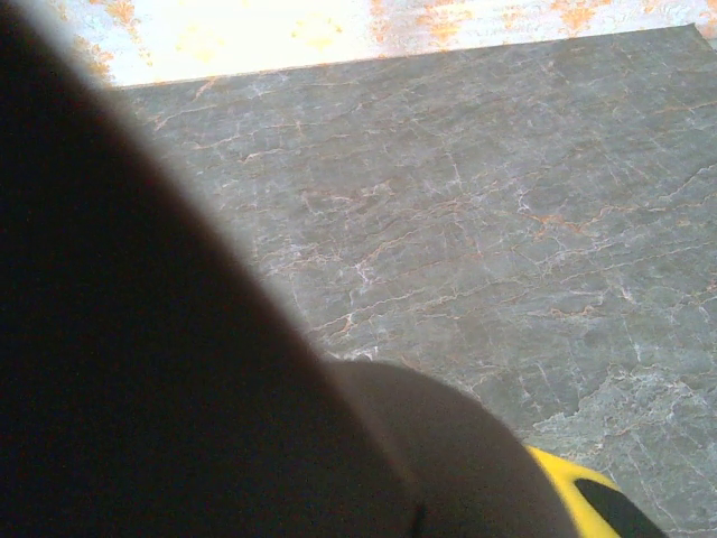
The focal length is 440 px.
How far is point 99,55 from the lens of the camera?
1.740 ft

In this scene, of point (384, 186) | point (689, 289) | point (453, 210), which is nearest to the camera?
point (689, 289)

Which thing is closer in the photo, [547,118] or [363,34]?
[547,118]

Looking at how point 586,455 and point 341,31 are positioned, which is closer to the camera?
point 586,455

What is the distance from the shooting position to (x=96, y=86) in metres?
0.56

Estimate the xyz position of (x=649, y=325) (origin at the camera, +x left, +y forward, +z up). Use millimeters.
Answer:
(-189, 286, -40)

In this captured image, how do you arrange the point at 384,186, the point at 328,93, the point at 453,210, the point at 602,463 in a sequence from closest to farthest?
the point at 602,463 → the point at 453,210 → the point at 384,186 → the point at 328,93

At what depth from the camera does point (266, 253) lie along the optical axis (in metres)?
0.36

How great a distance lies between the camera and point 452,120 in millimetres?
430

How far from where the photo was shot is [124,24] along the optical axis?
49.9 centimetres

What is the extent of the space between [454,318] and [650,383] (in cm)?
12.4

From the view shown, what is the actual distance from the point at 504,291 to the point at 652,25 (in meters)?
0.39

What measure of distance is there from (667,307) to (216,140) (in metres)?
0.43

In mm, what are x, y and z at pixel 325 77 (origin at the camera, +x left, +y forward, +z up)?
(43, 503, 216)

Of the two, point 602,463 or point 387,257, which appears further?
point 387,257

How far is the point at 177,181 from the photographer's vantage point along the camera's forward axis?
1.421 ft

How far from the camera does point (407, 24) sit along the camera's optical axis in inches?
19.05

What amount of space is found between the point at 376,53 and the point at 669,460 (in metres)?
0.47

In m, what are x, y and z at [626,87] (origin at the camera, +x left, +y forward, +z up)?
(-0.258, 0.424, 0.173)

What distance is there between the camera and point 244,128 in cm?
46.9

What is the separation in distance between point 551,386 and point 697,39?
0.43 meters

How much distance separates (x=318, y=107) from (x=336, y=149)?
76mm

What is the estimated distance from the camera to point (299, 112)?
1.544 feet
